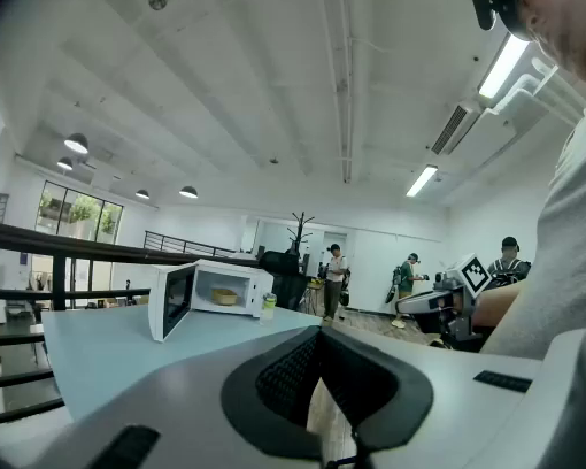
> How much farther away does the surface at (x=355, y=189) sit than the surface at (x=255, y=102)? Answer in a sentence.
Relative to the surface at (x=255, y=102), the surface at (x=355, y=189) is further back by 5.7 feet.
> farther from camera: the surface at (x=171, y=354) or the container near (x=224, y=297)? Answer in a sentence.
Depth comparison of the surface at (x=171, y=354) and the container near (x=224, y=297): the farther is the container near (x=224, y=297).
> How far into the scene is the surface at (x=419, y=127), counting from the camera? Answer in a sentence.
The estimated depth of the surface at (x=419, y=127) from the camera is 6.9 feet.
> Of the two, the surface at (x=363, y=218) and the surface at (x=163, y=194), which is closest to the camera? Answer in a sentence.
In this photo, of the surface at (x=363, y=218) and the surface at (x=163, y=194), the one closer to the camera is the surface at (x=363, y=218).
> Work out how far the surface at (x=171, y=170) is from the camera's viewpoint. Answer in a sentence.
The picture puts the surface at (x=171, y=170) at a depth of 17.9 feet.
